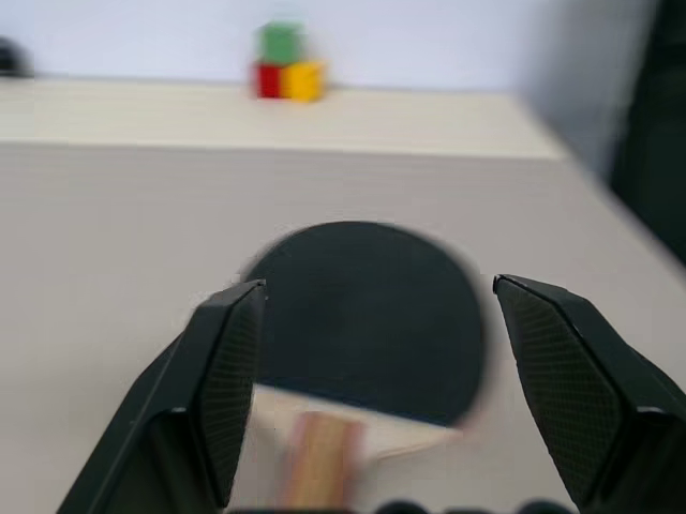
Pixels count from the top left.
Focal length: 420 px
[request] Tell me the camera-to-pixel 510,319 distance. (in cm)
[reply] Around 9.9cm
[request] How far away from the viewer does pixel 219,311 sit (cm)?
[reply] Around 7.7cm
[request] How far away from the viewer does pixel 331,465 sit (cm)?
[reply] Around 17.3cm
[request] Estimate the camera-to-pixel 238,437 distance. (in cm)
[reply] Around 7.9cm
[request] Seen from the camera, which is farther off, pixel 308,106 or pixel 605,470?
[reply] Pixel 308,106
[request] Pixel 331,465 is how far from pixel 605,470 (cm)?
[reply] Around 12.7cm
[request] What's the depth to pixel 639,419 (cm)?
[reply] Around 5.9cm
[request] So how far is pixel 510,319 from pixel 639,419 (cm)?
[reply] Around 4.1cm
